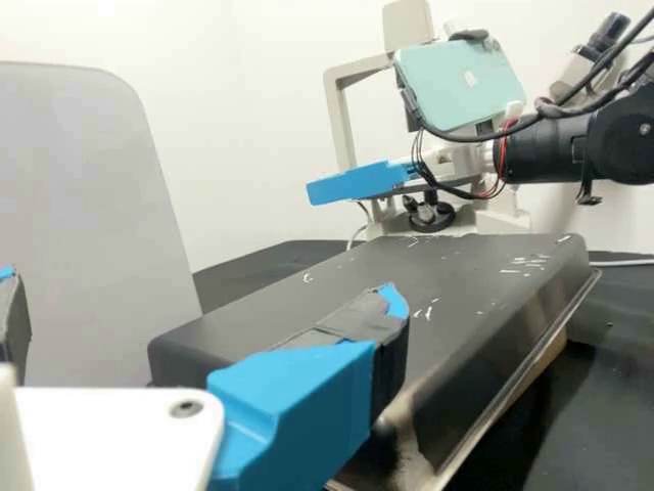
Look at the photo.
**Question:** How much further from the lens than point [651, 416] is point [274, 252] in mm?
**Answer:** 859

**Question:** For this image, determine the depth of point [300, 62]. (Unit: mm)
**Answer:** 1129

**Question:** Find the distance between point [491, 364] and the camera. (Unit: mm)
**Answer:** 295

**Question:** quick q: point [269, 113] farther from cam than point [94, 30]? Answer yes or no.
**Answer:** Yes.

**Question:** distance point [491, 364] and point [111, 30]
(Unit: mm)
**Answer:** 1071

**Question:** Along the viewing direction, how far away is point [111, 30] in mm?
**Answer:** 1015

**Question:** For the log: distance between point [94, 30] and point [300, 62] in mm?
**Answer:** 455

